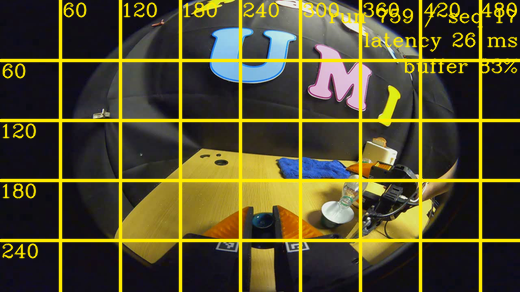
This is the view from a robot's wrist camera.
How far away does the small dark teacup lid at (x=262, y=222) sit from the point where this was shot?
11.1 centimeters
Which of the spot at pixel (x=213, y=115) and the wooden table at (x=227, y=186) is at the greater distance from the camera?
The spot at pixel (x=213, y=115)
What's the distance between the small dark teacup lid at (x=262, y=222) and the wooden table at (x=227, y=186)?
26.4 centimeters
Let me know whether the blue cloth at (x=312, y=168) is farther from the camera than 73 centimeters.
No
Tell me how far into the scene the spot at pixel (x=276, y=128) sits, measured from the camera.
54.2 centimeters
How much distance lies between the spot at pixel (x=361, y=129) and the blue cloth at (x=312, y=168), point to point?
41.6 centimeters
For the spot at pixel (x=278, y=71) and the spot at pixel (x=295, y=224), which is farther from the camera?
The spot at pixel (x=278, y=71)
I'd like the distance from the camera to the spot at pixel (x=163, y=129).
46.3 centimeters
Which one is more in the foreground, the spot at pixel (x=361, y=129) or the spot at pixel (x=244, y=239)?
The spot at pixel (x=244, y=239)
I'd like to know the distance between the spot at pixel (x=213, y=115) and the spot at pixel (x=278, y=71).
33.0 centimeters
